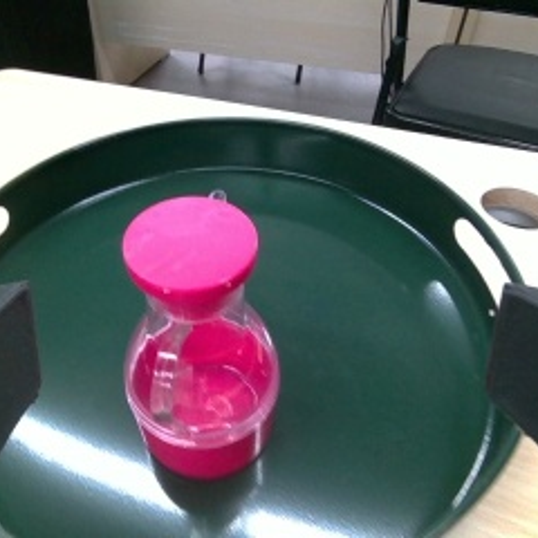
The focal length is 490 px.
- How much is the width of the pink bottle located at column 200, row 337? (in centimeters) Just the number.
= 5.2
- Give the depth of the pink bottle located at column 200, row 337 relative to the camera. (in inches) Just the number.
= 6.4
